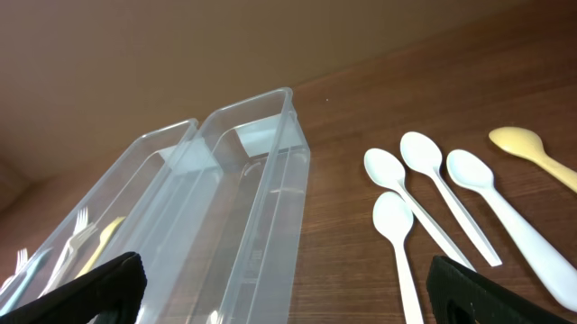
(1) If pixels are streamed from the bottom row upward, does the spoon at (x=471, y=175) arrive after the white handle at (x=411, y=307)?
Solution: Yes.
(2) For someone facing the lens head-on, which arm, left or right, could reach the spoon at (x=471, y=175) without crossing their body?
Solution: Left.
